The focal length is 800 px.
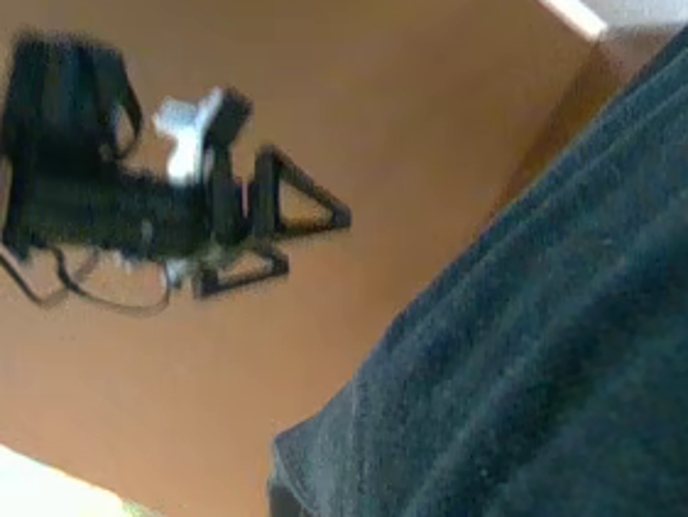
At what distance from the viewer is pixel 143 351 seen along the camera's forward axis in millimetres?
965

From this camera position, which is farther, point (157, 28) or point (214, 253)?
point (157, 28)

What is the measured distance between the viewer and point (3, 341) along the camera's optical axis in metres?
0.925

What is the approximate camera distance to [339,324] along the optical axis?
1.014 metres

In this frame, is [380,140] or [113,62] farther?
[380,140]

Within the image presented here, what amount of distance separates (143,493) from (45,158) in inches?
25.03

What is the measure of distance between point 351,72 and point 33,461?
0.599 meters

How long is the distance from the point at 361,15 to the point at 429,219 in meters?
0.261

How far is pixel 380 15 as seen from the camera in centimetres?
92.5

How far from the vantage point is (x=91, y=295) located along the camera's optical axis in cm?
93.5

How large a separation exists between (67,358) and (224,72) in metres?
0.380

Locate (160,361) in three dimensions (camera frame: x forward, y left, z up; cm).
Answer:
(97.5, 22.1, -12.5)

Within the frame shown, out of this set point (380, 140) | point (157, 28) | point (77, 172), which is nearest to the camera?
point (77, 172)

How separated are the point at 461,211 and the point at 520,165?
9.6 cm

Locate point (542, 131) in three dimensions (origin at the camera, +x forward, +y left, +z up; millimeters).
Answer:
(1004, -254, 162)

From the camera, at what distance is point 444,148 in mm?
985

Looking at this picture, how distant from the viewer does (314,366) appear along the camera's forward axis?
3.349ft

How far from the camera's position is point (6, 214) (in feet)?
1.580

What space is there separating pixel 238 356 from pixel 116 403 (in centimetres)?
15.6

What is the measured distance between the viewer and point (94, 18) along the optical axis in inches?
33.79

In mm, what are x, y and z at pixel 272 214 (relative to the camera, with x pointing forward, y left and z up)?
(508, 44, 28)

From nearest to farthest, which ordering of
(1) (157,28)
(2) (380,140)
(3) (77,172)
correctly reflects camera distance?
(3) (77,172), (1) (157,28), (2) (380,140)

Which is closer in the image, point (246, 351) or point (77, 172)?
point (77, 172)
